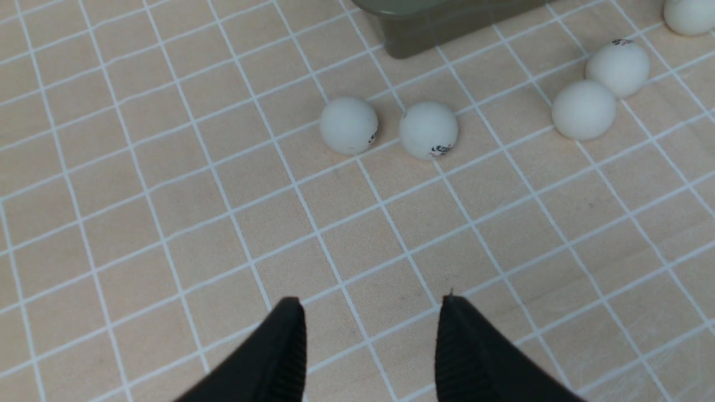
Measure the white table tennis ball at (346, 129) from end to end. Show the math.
Physical size ≈ 3.8 cm
Opposite edges: (341, 153), (355, 97)
Size in the image = √((355 - 341)² + (153 - 97)²) = 58 px
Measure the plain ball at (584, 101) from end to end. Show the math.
Physical size ≈ 4.0 cm
Opposite edges: (584, 80), (584, 140)
Size in the image = 140 - 80 = 60 px
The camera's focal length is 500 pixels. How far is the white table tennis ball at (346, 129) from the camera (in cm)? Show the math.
Distance = focal length · physical size / size in the image = 500 · 3.8 / 58 = 32.8 cm
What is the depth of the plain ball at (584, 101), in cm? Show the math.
Distance = focal length · physical size / size in the image = 500 · 4.0 / 60 = 33.3 cm
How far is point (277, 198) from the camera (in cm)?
34.9
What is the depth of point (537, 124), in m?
0.364
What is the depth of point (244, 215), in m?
0.345
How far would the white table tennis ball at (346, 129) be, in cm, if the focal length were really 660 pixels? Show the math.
Distance = focal length · physical size / size in the image = 660 · 3.8 / 58 = 43.2 cm
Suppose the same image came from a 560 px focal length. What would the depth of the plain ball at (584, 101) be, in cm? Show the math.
Distance = focal length · physical size / size in the image = 560 · 4.0 / 60 = 37.3 cm
